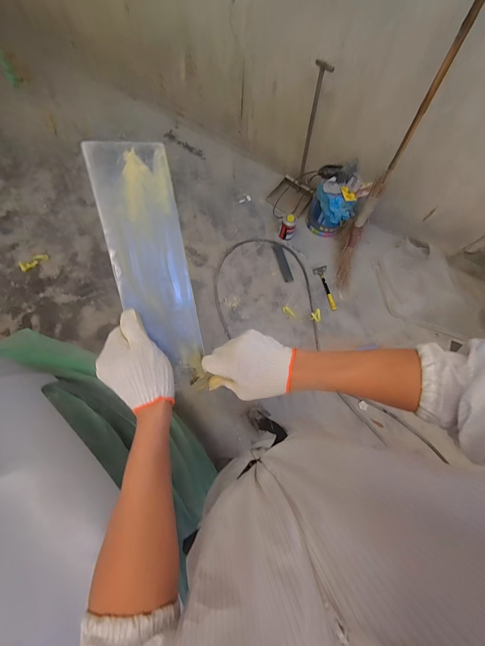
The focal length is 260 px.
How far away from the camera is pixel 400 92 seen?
122.1cm

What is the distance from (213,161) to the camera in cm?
197.4

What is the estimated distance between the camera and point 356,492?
0.807ft

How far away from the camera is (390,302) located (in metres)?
1.652

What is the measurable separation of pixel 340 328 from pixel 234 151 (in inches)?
61.38

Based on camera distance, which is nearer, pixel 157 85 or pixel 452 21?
pixel 452 21

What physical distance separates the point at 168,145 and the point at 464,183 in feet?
6.438

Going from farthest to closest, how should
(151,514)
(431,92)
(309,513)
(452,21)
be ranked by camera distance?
(431,92) > (452,21) > (151,514) > (309,513)

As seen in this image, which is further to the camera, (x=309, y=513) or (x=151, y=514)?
(x=151, y=514)

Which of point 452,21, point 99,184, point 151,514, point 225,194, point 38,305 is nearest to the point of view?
point 151,514

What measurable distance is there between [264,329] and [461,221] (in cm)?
132.2

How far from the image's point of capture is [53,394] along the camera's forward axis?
64.3cm

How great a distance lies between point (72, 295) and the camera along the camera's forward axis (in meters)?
1.591

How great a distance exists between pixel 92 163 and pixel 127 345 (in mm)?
227

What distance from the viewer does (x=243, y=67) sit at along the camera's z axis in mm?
1534

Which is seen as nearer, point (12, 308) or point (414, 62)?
point (414, 62)

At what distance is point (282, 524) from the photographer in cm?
26.7

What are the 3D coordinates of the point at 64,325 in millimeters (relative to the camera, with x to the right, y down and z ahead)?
(-1049, 13, 1541)

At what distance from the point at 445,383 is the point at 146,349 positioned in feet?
1.141

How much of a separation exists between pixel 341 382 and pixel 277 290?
132.6cm

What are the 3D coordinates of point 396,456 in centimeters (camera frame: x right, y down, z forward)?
(14.7, 12.8, 24.9)

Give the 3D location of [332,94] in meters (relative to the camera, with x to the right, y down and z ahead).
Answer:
(0.481, -1.223, 1.395)

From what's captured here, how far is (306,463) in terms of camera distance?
336 mm
